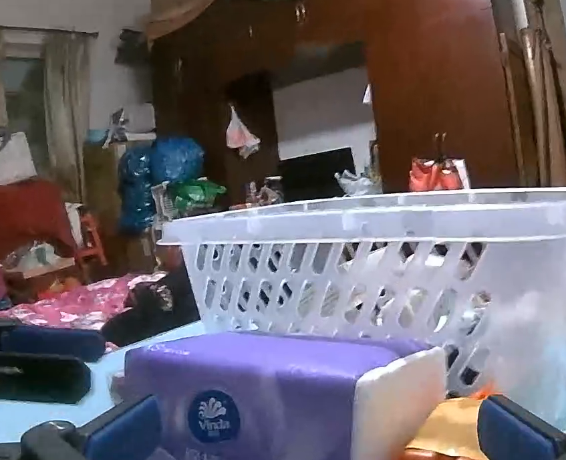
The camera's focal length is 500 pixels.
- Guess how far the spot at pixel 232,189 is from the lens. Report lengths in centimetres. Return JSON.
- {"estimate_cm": 340.9}
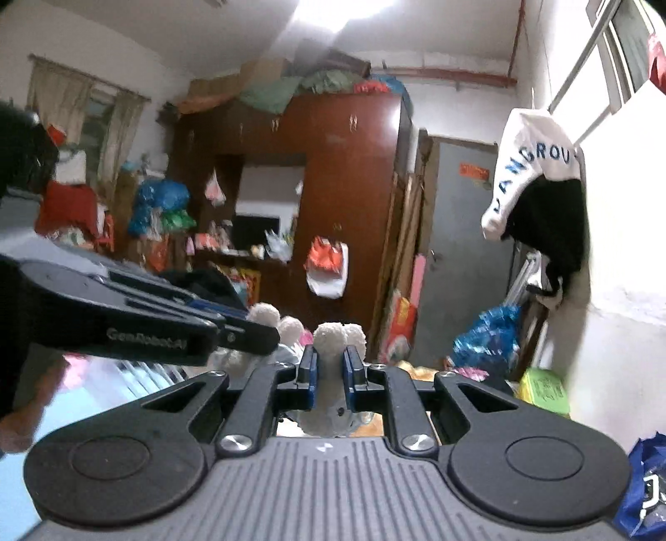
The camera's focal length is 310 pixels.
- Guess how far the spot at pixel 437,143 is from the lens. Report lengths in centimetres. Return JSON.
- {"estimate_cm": 254.3}
